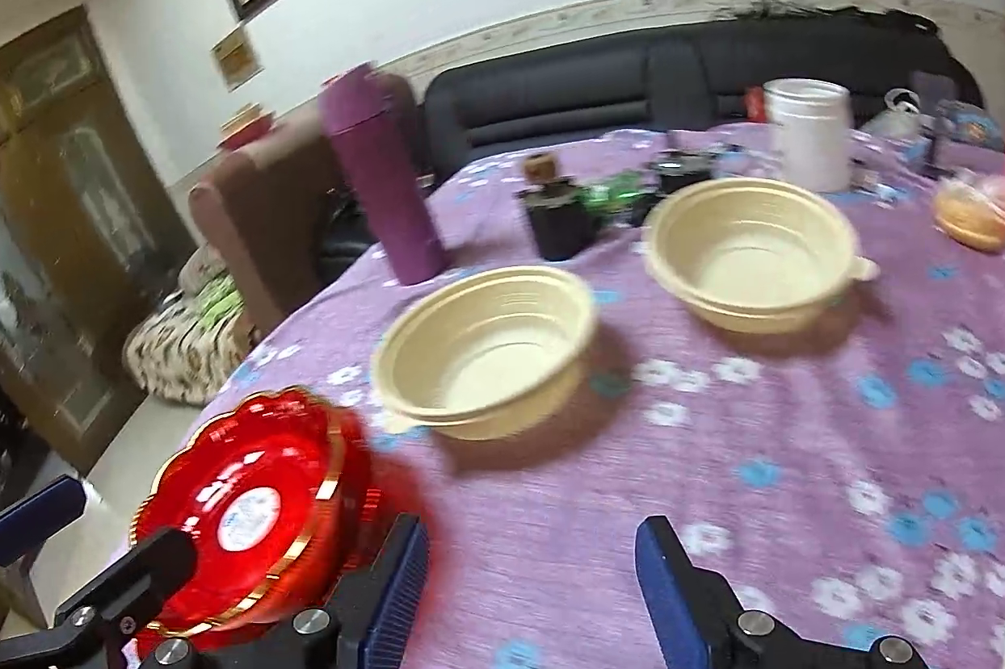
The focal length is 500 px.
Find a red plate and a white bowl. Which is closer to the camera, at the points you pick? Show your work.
Red plate: at (265, 488), depth ≈ 25.3 cm
White bowl: at (485, 357), depth ≈ 35.7 cm
Compare the depths: 25.3 < 35.7
Answer: red plate
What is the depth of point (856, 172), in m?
0.403
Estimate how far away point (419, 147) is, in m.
1.624
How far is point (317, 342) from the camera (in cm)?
43.5
